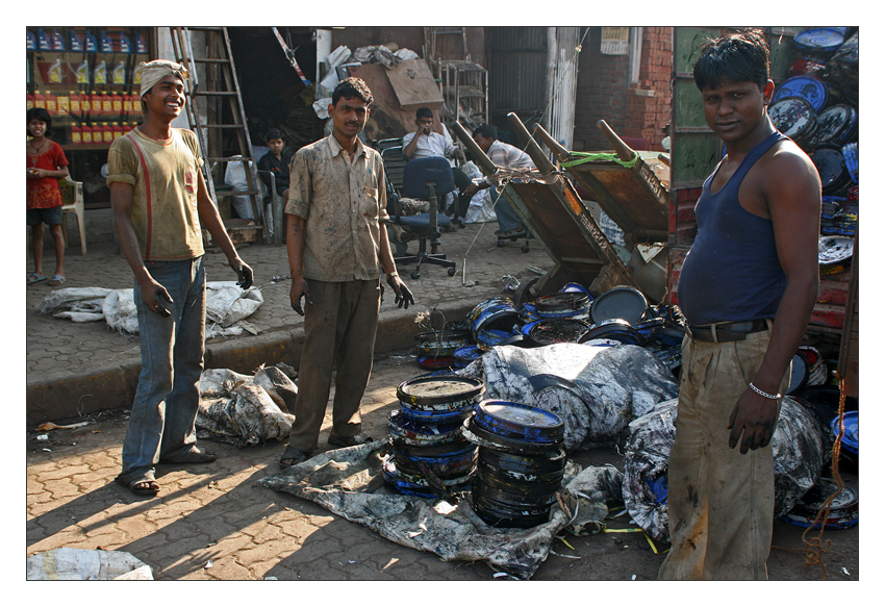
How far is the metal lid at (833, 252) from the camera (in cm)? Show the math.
Edge pixels: (818, 249), (853, 249)
Actual size ≈ 24.6 cm
Apparent size = 853 - 818 = 35 px
Focal length ≈ 690 px
Distance from the camera = focal length × actual size / apparent size = 690 × 24.6 / 35 = 485.0 cm
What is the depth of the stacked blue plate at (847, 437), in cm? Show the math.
Edge pixels: (855, 411), (855, 462)
Actual size ≈ 28.3 cm
Apparent size = 462 - 411 = 51 px
Distance from the camera = focal length × actual size / apparent size = 690 × 28.3 / 51 = 382.9 cm
